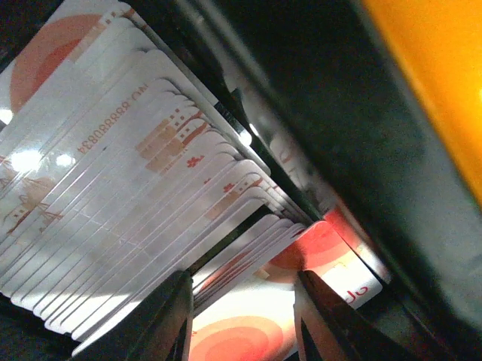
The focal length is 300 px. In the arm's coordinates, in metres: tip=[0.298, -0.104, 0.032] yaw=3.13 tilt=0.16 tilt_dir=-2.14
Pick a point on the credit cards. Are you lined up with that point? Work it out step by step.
Credit cards: pixel (113, 187)
Going straight down, the gripper lands at: (242, 289)
Offset right in the image ≈ -0.037 m
Offset up in the image ≈ 0.035 m
Image right, in the arm's axes = (cos(yaw), sin(yaw)) = (cos(3.13), sin(3.13)) = (-1.000, 0.012)
Image up, in the arm's axes = (-sin(yaw), cos(yaw)) = (-0.012, -1.000)
Move = offset right · image right + offset up · image up = -0.037 · (-1.000, 0.012) + 0.035 · (-0.012, -1.000) = (0.037, -0.035) m
Goal = tip + move = (0.298, -0.104) + (0.037, -0.035) = (0.335, -0.139) m
Distance to move = √(0.037² + (-0.035)²) = 0.051 m
Lined up (within 0.02 m)? 0.051 ≥ 0.02, so no
